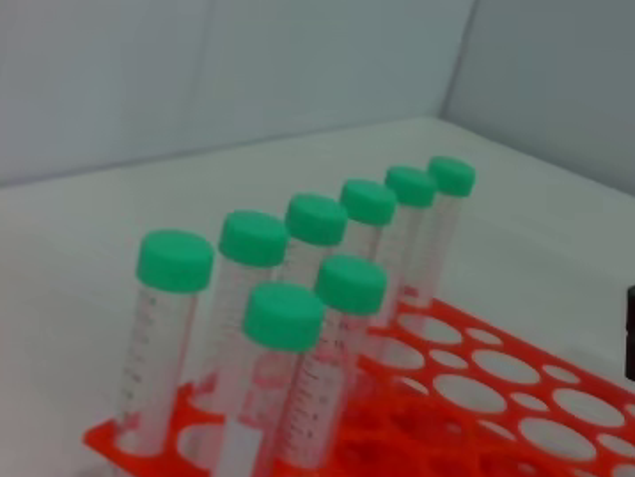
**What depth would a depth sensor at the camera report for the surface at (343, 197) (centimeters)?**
The camera is 38.8 cm from the surface at (343, 197).

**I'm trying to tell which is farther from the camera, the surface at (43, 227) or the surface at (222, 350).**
My answer is the surface at (43, 227).

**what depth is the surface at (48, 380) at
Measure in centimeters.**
The camera is 44.1 cm from the surface at (48, 380).

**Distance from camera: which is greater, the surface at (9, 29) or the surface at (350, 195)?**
The surface at (9, 29) is further away.

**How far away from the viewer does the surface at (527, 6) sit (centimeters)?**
Somewhere near 96.2 cm.

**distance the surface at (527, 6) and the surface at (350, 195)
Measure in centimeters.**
The distance is about 63.3 cm.

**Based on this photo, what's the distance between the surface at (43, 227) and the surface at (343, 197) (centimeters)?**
About 23.8 cm apart.

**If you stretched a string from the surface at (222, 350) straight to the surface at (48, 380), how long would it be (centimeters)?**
13.3 cm or so.

